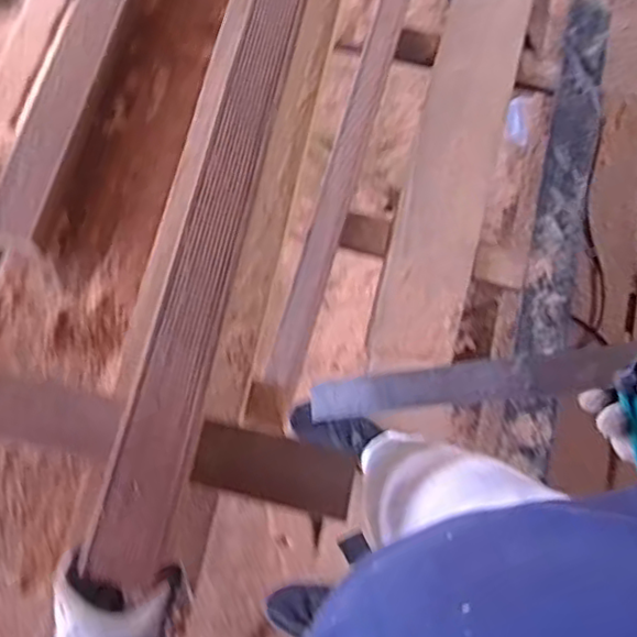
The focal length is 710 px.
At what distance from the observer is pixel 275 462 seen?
73.0 centimetres

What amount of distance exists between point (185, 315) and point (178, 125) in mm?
325

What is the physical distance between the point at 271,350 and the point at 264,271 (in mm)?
541

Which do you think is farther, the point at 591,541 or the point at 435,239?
the point at 435,239

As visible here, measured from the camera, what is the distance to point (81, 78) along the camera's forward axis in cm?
89.0

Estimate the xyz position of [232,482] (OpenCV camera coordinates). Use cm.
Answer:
(-8.7, 16.3, 72.4)

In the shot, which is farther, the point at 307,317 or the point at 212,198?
the point at 307,317

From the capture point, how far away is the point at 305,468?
0.73 meters

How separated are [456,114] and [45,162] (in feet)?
3.39

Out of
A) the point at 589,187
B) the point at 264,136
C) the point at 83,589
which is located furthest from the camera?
the point at 589,187

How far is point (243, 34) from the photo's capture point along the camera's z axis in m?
0.82

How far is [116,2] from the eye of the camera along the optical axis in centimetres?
92.4

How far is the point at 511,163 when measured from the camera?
250.6cm

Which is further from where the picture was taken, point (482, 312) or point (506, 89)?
point (482, 312)

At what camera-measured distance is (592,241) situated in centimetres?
163.1

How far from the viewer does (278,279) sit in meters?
1.39

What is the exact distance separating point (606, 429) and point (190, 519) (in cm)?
39.5

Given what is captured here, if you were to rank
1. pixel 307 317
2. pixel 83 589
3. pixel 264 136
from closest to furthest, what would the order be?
1. pixel 83 589
2. pixel 264 136
3. pixel 307 317

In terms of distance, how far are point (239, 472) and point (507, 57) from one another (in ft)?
4.30

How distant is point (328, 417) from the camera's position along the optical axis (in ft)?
2.23

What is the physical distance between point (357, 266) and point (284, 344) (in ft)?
3.09

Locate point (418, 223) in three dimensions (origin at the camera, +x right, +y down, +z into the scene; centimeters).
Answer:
(21.0, -20.1, 150.4)

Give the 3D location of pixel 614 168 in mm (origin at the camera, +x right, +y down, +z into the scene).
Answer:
(690, -353, 1691)
